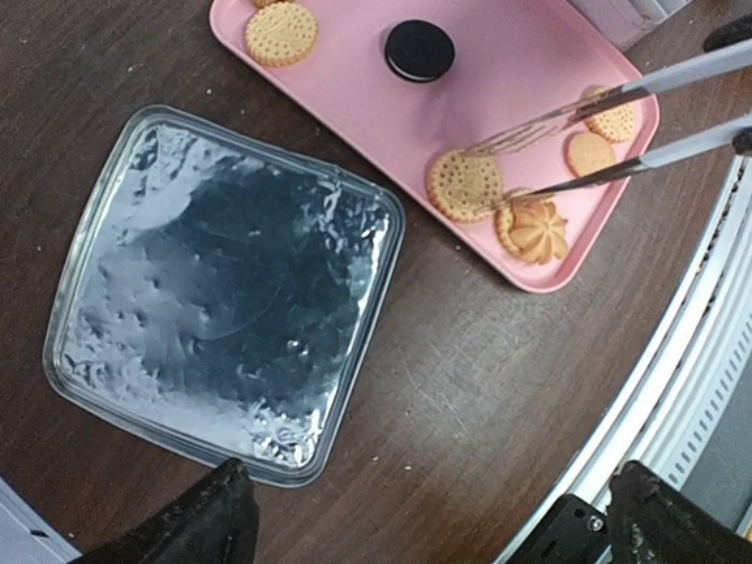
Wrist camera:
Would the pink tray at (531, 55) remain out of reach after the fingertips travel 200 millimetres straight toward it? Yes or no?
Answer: Yes
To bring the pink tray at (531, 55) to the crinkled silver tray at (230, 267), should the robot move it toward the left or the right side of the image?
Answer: Left
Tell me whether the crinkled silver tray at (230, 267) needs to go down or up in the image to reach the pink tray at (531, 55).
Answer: Up
